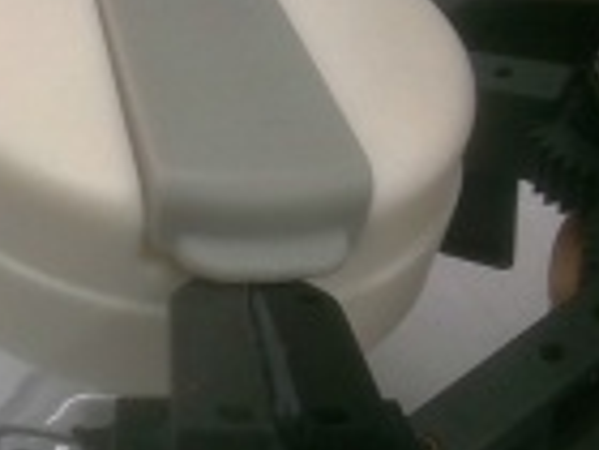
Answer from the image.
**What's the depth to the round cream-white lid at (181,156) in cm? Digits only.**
10.1

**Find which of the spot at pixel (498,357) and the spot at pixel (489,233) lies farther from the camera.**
spot at pixel (489,233)

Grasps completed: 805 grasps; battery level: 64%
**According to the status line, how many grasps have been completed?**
A total of 805 grasps have been completed.

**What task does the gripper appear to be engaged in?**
The gripper appears to be reaching for or handling a round container.

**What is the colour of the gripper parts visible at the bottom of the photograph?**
The gripper parts at the bottom of the photograph are black.

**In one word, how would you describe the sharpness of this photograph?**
Blurry.

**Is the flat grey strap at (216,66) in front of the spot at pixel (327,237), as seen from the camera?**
no

